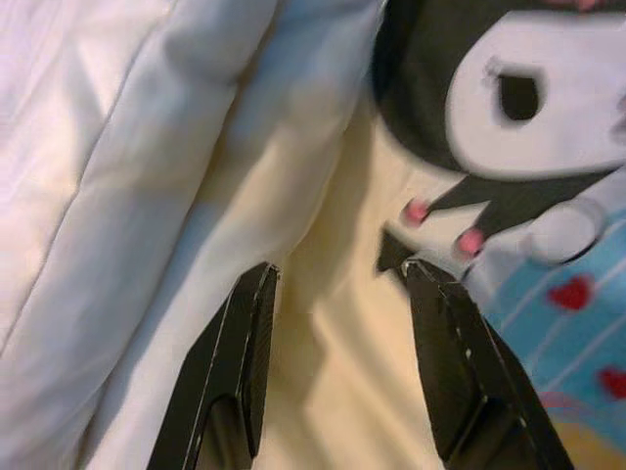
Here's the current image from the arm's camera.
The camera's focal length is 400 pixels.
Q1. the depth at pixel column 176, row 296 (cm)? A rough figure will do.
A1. approx. 14 cm

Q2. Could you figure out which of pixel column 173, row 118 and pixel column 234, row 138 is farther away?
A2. pixel column 234, row 138

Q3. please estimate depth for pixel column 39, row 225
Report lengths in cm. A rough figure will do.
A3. approx. 12 cm

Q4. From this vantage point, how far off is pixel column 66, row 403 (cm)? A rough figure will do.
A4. approx. 14 cm

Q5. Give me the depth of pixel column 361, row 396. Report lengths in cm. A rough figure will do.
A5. approx. 16 cm

